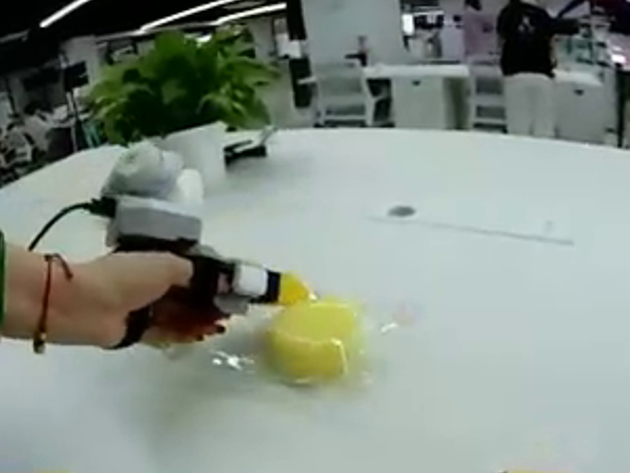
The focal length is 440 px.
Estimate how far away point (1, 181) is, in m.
4.815
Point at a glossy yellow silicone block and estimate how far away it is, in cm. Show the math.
Position in the image: (315, 340)
Edge pixels: (266, 341), (363, 341)
Span in pixels = 363 - 266 = 97 px
Real span ≈ 7.6 cm
Depth = focal length * real span / span in pixels = 440 * 7.6 / 97 = 34.5 cm
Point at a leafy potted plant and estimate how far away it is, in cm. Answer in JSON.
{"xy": [181, 97], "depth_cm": 73.4}
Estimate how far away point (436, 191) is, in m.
0.675
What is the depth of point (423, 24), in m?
4.972
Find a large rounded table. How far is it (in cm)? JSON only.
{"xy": [620, 379], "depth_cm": 27.3}
